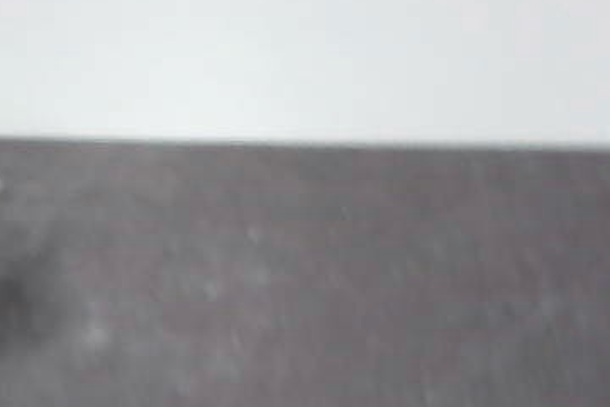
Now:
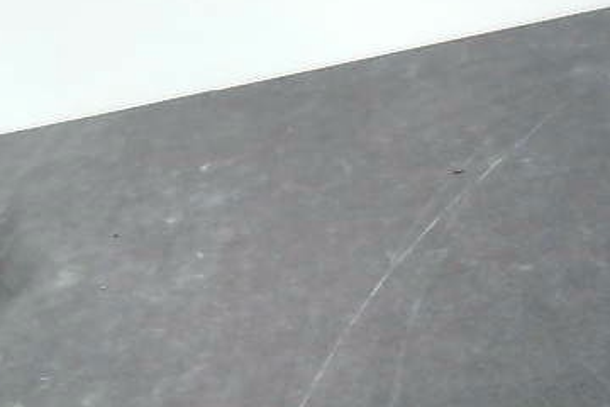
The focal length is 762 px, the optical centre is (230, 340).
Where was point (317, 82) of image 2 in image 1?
[380, 161]
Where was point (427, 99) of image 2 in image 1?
[489, 210]
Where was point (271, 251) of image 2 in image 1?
[309, 355]
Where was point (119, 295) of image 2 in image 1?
[147, 368]
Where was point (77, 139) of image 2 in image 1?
[129, 168]
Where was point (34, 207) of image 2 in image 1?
[76, 239]
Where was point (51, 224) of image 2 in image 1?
[90, 264]
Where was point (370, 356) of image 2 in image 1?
out of view
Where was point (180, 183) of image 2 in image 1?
[226, 248]
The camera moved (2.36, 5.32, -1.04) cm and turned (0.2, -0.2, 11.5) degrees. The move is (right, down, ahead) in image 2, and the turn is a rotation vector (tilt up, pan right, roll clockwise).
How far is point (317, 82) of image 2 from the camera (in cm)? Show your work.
In image 1: (380, 161)
Lens distortion: small
Corrected for the turn = (380, 161) rotated by (-0.2, 0.2, -11.5) degrees = (344, 137)
Disparity in y = 137 - 82 = 55 px
Pixels from centre = 137 - 340 = -203 px
Depth = (focal length * move down - pixels from centre * move ahead) / disparity = (762 * 5.32 - (-203) * (-1.04)) / 55 = (4053.84 - 211.12) / 55 = 3842.72 / 55 = 69.9 cm
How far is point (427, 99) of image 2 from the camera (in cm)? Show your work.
In image 1: (489, 210)
Lens distortion: small
Corrected for the turn = (489, 210) rotated by (-0.2, 0.2, -11.5) degrees = (461, 163)
Disparity in y = 163 - 99 = 64 px
Pixels from centre = 163 - 340 = -177 px
Depth = (focal length * move down - pixels from centre * move ahead) / disparity = (762 * 5.32 - (-177) * (-1.04)) / 64 = (4053.84 - 184.08) / 64 = 3869.76 / 64 = 60.5 cm
